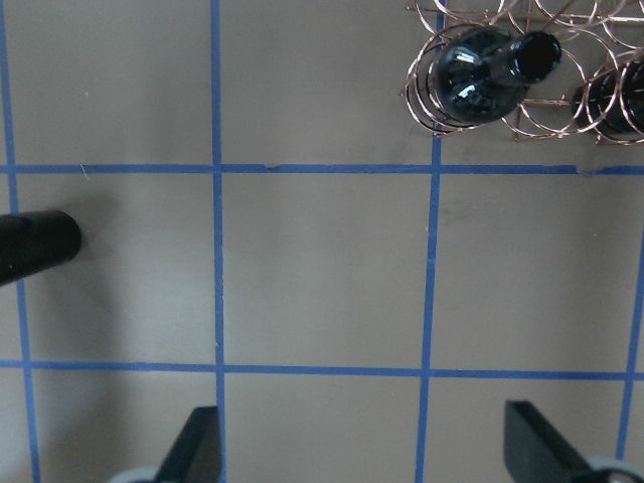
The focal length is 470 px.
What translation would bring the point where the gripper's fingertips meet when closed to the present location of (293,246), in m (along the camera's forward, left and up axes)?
(0.372, 0.050, 0.051)

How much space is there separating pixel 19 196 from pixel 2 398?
0.256 m

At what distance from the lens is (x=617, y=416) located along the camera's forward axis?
54.6 cm

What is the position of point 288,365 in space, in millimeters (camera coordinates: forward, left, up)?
(553, 47, -151)

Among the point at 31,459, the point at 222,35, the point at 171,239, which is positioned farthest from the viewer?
the point at 31,459

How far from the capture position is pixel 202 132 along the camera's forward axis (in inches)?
20.33

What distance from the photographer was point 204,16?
49.8 centimetres

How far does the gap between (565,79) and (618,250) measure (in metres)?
0.197

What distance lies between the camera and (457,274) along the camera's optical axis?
52.9 centimetres

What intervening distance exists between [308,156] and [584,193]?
0.306 metres

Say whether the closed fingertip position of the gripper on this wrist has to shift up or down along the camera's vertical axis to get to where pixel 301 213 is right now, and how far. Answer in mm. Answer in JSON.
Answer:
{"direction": "up", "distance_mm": 88}

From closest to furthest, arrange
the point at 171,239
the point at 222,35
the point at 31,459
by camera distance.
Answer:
the point at 222,35 < the point at 171,239 < the point at 31,459

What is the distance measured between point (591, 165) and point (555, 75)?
10.4 cm

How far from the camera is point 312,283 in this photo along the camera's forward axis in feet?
1.762

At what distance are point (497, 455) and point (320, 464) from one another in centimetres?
21.4

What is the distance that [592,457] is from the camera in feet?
1.820

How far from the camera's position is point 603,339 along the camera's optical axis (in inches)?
21.01

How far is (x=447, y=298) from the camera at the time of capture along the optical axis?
53.3 cm

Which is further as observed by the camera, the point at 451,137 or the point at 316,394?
the point at 316,394

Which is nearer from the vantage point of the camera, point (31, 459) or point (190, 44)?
point (190, 44)

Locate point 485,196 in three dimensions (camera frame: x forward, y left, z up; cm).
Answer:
(51.5, -17.4, 4.6)

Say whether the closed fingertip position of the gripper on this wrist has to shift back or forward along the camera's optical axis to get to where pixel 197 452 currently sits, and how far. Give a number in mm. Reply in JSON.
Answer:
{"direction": "back", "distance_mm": 40}

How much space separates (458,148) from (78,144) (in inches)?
16.68

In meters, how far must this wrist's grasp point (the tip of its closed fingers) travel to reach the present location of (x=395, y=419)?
0.433

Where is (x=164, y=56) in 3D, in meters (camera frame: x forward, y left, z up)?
(0.506, 0.178, 0.198)

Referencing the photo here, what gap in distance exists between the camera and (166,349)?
55.6 cm
